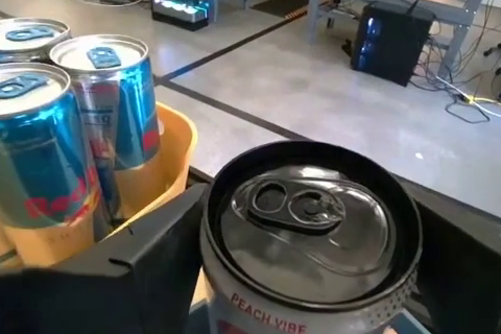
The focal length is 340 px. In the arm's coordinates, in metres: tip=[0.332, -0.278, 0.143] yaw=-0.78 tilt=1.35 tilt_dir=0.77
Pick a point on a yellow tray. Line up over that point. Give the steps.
Yellow tray: at (177, 147)
Going straight down, the gripper lands at: (304, 203)
Error right in the image ≈ -0.073 m
Error up in the image ≈ 0.122 m
Image right, in the arm's axes = (cos(yaw), sin(yaw)) = (cos(-0.78), sin(-0.78)) = (0.711, -0.703)
Image up, in the arm's axes = (-sin(yaw), cos(yaw)) = (0.703, 0.711)
Move = error right × image right + error up × image up = -0.073 × (0.711, -0.703) + 0.122 × (0.703, 0.711) = (0.034, 0.138) m
Goal = tip + move = (0.332, -0.278) + (0.034, 0.138) = (0.366, -0.140) m
Distance to move = √(0.034² + 0.138²) = 0.142 m
Lined up to begin with (within 0.02 m)? 0.142 ≥ 0.02, so no
